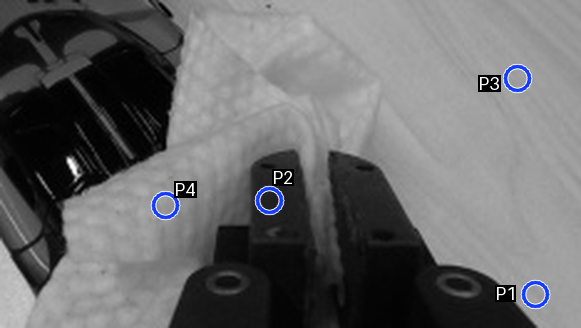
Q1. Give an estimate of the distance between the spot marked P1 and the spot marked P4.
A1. Roughly 4 inches.

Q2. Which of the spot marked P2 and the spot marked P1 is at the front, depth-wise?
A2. The spot marked P2.

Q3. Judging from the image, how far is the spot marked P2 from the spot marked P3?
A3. Roughly 5 inches.

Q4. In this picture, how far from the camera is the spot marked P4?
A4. Roughly 4 inches.

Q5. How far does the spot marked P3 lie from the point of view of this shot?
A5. Roughly 7 inches.

